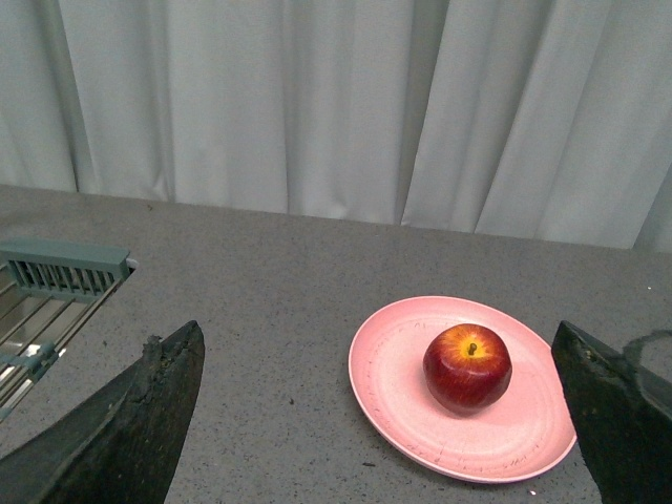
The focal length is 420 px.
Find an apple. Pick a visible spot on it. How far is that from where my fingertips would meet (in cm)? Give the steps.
Where the fingertips would meet: pixel (377, 334), depth ≈ 10.2 cm
Apple: pixel (467, 368), depth ≈ 37.4 cm
Forward = object depth - fingertip depth = 37.4 - 10.2 = 27.2 cm
Right of the fingertips ≈ 10.8 cm
Down from the fingertips ≈ 7.9 cm
Distance = sqrt(forward^2 + right^2 + down^2) = sqrt(27.2^2 + 10.8^2 + 7.9^2) = 30.3 cm
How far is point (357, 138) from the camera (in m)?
0.655
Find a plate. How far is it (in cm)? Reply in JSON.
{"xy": [515, 440], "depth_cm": 38.9}
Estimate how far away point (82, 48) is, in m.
0.622
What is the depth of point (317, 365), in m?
0.459
